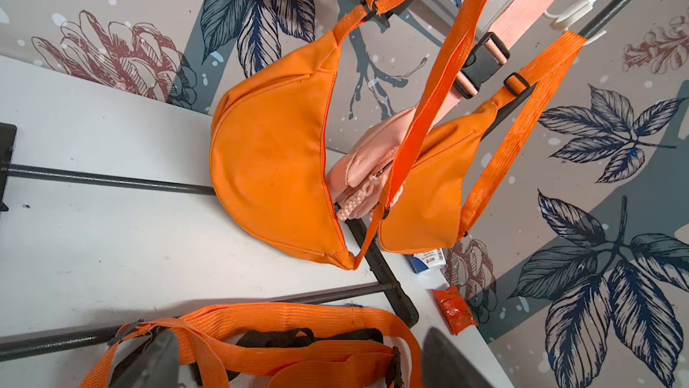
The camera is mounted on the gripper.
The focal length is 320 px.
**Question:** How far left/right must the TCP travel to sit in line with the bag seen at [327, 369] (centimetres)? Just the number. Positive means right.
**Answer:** 4

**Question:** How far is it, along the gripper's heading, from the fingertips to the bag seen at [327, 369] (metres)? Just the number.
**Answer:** 0.18

